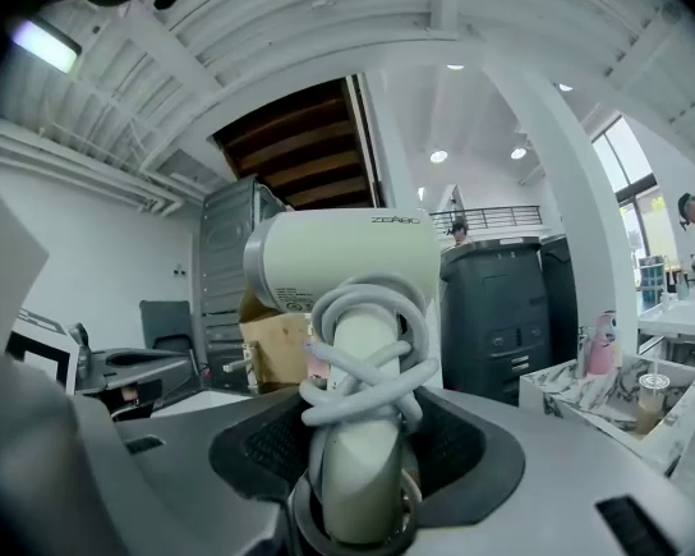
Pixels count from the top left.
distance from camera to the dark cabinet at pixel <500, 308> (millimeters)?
approximately 721 millimeters
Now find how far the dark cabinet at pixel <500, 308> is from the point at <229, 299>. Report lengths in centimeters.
approximately 143.6 centimeters
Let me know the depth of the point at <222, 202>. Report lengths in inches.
approximately 45.3 inches
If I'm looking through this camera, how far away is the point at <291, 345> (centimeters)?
approximately 62.6 centimeters
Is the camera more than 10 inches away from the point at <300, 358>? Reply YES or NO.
YES
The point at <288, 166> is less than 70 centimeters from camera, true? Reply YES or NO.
NO
